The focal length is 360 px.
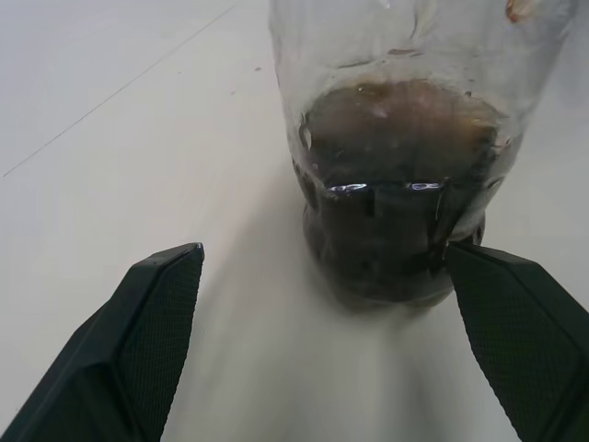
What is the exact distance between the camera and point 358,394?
11.5 centimetres

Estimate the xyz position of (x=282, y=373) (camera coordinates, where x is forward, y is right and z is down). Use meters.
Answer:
(0.121, -0.004, 0.050)

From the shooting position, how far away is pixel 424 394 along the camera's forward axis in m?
0.111

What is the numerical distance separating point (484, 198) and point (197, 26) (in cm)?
26.5

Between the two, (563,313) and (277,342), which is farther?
(277,342)

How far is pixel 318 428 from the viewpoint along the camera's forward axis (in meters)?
0.110

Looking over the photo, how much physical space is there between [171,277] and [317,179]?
0.144 feet

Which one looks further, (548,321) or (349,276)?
(349,276)

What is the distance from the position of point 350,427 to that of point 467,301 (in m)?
0.056

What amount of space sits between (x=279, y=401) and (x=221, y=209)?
86 millimetres

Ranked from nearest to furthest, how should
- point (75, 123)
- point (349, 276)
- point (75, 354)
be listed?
1. point (75, 354)
2. point (349, 276)
3. point (75, 123)

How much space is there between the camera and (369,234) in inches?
3.67

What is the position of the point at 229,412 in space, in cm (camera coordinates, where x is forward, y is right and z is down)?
(11.3, -2.0, 6.0)

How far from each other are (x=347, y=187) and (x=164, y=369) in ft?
0.187

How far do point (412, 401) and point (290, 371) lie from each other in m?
0.040

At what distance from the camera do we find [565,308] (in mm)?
64

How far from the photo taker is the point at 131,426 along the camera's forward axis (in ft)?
0.206

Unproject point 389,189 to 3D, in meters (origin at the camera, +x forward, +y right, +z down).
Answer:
(0.084, 0.022, -0.008)

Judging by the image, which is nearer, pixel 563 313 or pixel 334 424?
pixel 563 313

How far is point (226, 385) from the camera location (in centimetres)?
11.9

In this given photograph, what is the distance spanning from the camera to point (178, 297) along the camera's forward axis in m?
0.081

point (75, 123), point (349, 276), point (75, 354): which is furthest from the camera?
point (75, 123)

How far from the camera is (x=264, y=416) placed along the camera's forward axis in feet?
0.370
